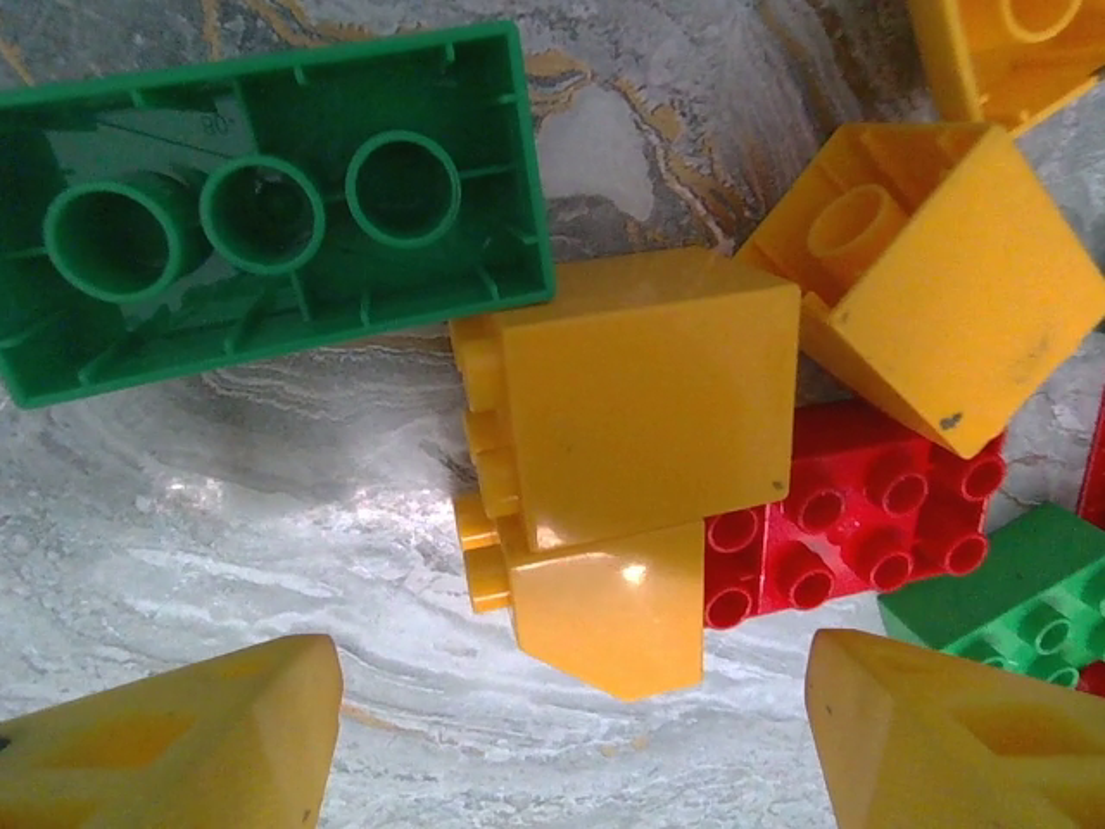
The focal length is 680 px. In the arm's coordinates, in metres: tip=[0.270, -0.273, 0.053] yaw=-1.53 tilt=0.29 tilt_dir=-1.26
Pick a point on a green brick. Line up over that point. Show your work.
Green brick: at (235, 211)
Going straight down, the gripper lands at: (558, 641)
Error right in the image ~ -0.037 m
Error up in the image ~ 0.061 m
Image right, in the arm's axes = (cos(yaw), sin(yaw)) = (cos(-1.53), sin(-1.53)) = (0.041, -0.999)
Image up, in the arm's axes = (-sin(yaw), cos(yaw)) = (0.999, 0.041)
Move = error right * image right + error up * image up = -0.037 * (0.041, -0.999) + 0.061 * (0.999, 0.041) = (0.059, 0.039) m
Goal = tip + move = (0.270, -0.273) + (0.059, 0.039) = (0.329, -0.234) m
Length of the move = sqrt(0.059**2 + 0.039**2) = 0.071 m
Already lined up (within 0.02 m)? 0.071 >= 0.02, so no
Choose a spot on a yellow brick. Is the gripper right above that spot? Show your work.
Yellow brick: at (950, 285)
Going straight down, the gripper lands at: (558, 641)
Error right in the image ~ 0.053 m
Error up in the image ~ 0.049 m
Image right, in the arm's axes = (cos(yaw), sin(yaw)) = (cos(-1.53), sin(-1.53)) = (0.041, -0.999)
Image up, in the arm's axes = (-sin(yaw), cos(yaw)) = (0.999, 0.041)
Move = error right * image right + error up * image up = 0.053 * (0.041, -0.999) + 0.049 * (0.999, 0.041) = (0.051, -0.051) m
Goal = tip + move = (0.270, -0.273) + (0.051, -0.051) = (0.321, -0.324) m
Length of the move = sqrt(0.051**2 + (-0.051)**2) = 0.072 m
Lined up (within 0.02 m)? 0.072 >= 0.02, so no
